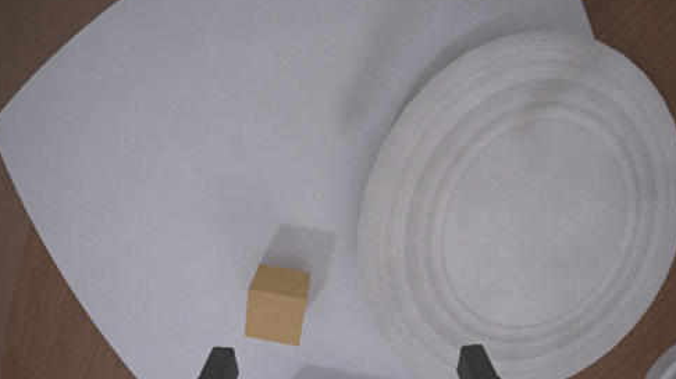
[request] What's the distance from the claw tips to the block?
[reply] about 7.8cm
[request] What distance is the plate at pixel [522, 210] from the robot's fingertips?
[reply] about 15.3cm
[request] Work out where to send the fingers, relative to themselves, to reach pixel [118, 114].
[reply] left 14.3cm, up 9.9cm and forward 9.7cm
[request] Figure out if the end effector must move up or down in its own image frame to point at pixel [248, 17].
[reply] up
[request] does the gripper need to shift right to line up with pixel [248, 17]
Return a boolean.
[reply] false
[request] how much further forward from the fingertips to pixel [248, 17]
[reply] about 9.8cm
